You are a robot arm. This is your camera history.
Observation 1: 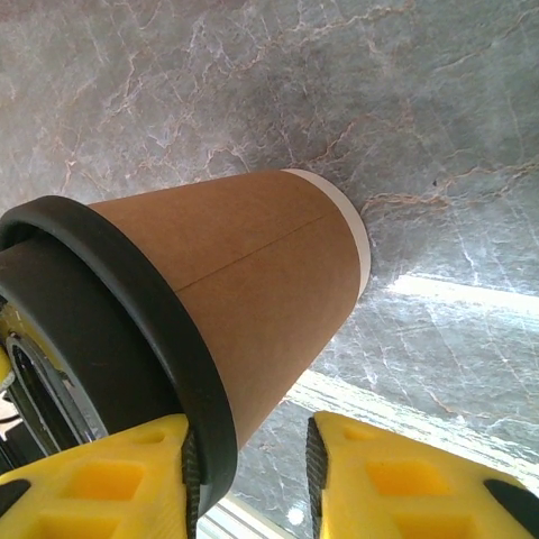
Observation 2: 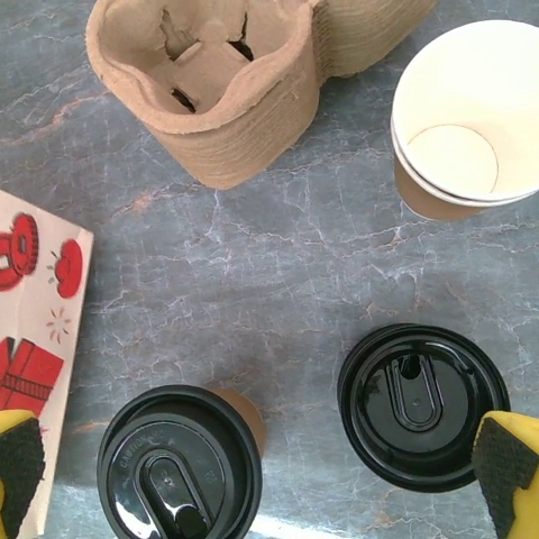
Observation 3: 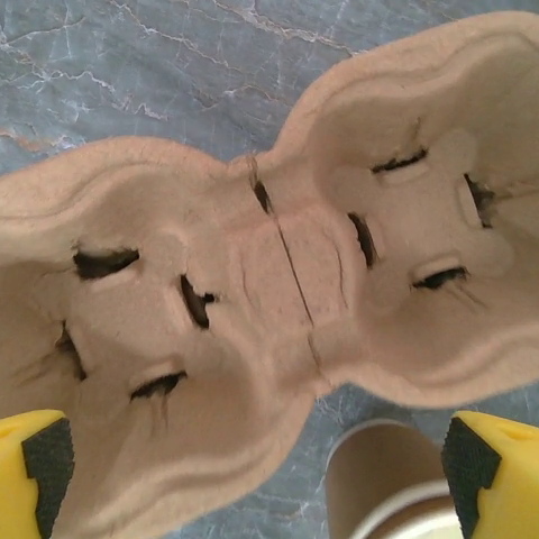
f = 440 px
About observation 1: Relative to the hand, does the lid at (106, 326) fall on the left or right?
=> Left.
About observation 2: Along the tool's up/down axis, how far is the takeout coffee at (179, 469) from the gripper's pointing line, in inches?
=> 4.4 in down.
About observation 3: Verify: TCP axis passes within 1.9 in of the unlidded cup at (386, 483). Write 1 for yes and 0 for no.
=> 0
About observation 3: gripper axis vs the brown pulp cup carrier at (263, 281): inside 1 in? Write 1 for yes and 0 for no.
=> 1
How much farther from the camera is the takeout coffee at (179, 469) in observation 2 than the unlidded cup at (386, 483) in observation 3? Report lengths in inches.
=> 1.8 in.
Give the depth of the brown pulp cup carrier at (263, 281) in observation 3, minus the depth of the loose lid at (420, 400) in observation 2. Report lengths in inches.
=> -5.2 in.
